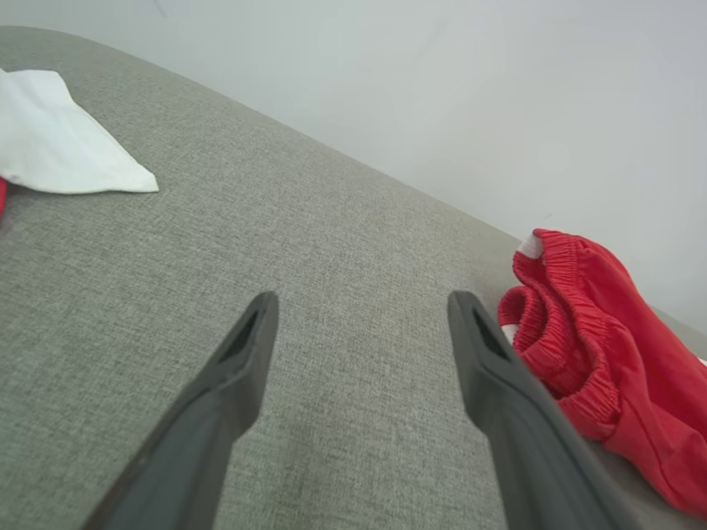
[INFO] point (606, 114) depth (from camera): 51.8 cm
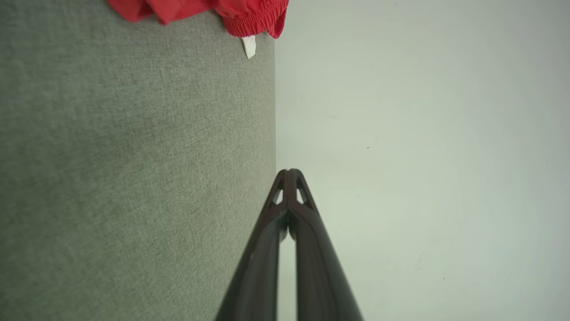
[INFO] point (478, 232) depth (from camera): 49.6 cm
